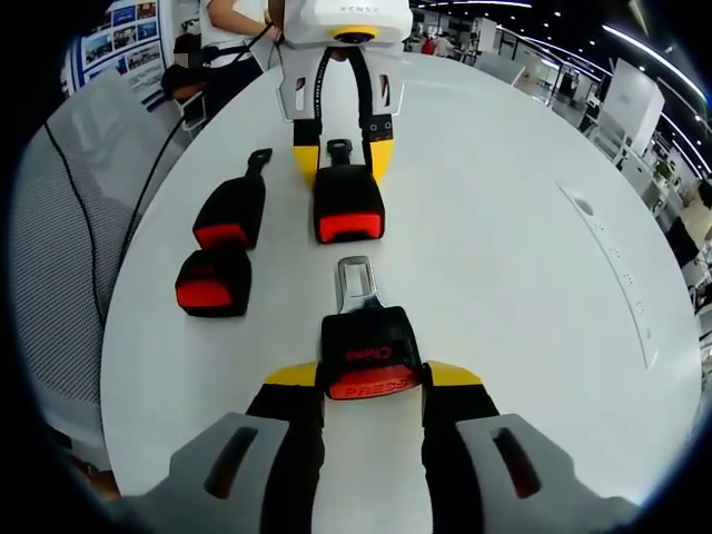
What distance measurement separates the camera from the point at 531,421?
103mm

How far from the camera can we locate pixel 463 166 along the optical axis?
0.816ft

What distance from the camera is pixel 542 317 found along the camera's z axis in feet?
0.479

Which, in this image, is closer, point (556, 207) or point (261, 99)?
point (556, 207)

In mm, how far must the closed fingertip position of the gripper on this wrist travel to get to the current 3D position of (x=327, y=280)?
69

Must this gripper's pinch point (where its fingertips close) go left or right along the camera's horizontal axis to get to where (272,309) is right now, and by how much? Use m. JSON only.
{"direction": "left", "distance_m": 0.065}

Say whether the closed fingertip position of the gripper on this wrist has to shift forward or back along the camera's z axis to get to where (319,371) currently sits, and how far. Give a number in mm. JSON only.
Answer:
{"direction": "back", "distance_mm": 27}

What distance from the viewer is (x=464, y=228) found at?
0.192 m

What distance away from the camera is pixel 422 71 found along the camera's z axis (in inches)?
22.61

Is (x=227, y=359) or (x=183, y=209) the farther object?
(x=183, y=209)

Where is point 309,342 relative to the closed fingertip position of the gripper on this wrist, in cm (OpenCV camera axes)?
(-3.7, -1.6, 1.1)

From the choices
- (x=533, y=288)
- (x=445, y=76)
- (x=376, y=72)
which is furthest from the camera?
(x=445, y=76)

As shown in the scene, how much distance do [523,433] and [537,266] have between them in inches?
6.95

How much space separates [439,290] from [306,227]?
11.4 centimetres

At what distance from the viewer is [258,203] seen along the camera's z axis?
18.0 centimetres

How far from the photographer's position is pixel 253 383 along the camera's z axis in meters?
0.119

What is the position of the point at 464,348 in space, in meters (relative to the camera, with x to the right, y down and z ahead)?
(0.064, 0.053, 0.135)

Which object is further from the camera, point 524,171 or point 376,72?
point 524,171

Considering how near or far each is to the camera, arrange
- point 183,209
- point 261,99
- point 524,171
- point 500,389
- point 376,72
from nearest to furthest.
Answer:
point 500,389 → point 376,72 → point 183,209 → point 524,171 → point 261,99

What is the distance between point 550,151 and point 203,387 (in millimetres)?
607

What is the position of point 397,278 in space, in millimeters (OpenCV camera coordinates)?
(24, 8, 163)

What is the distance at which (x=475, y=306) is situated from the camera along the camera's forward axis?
5.98 inches

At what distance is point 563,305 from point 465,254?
10.8 centimetres

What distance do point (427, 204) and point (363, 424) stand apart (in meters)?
0.184

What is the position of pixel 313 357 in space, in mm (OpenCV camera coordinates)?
(-30, 54, 131)

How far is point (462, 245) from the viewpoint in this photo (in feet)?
0.597

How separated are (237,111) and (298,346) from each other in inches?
20.07
